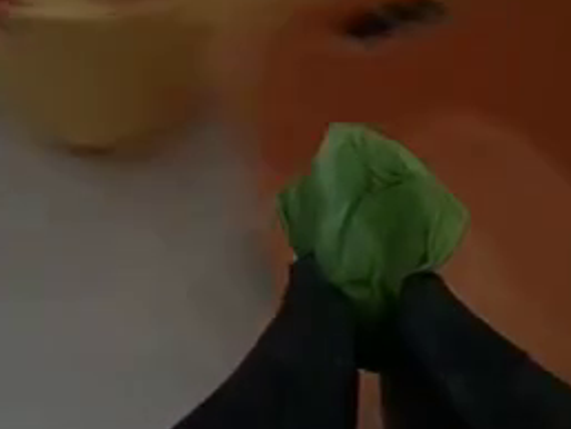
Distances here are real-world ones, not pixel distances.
est. distance pixel column 263, row 421 to pixel column 118, row 121: 191 mm.
pixel column 309, row 227 z distance from camera: 105 mm.
pixel column 38, row 225–pixel column 34, row 341 distance: 40 mm.
measured depth of pixel column 38, row 225: 240 mm.
pixel column 118, row 121 camera depth: 239 mm.
camera-nearest of pixel column 263, row 421 and pixel column 203, row 281: Pixel column 263, row 421.
